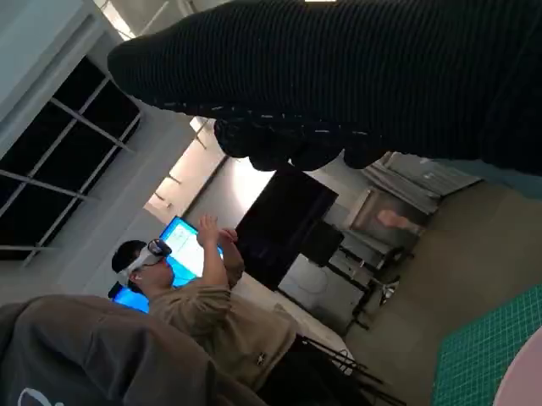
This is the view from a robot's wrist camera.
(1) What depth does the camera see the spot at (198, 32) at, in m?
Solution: 0.07 metres
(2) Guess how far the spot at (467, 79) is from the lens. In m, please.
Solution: 0.05 metres
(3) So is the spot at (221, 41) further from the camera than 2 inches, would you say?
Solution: yes
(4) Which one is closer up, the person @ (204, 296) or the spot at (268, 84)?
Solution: the spot at (268, 84)
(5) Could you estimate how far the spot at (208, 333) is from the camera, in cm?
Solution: 102 centimetres
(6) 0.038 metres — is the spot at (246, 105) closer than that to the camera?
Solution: no
